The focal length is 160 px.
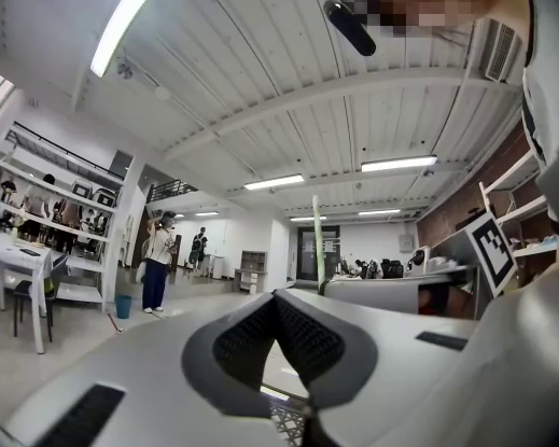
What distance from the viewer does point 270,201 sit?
458.7 centimetres

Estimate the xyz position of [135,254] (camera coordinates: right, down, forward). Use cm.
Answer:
(-334.3, 78.1, 296.9)

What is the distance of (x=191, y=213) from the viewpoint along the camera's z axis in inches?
190.23

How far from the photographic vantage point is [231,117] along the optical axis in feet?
5.63

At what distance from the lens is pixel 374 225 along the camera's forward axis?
497.6 centimetres

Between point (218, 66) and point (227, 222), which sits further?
point (227, 222)

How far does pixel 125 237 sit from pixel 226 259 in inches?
104.18

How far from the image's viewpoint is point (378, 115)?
1559mm

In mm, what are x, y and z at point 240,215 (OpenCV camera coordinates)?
(-1106, -213, 4564)

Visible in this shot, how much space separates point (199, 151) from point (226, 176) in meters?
0.91

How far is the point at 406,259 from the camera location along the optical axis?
14.674ft

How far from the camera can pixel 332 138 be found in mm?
2056

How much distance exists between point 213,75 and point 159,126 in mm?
1273

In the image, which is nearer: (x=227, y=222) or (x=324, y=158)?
(x=324, y=158)

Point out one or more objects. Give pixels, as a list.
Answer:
- straw (318, 237)

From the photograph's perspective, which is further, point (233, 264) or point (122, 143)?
point (233, 264)

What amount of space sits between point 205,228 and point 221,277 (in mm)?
1514

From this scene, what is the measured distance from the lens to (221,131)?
1.82 m
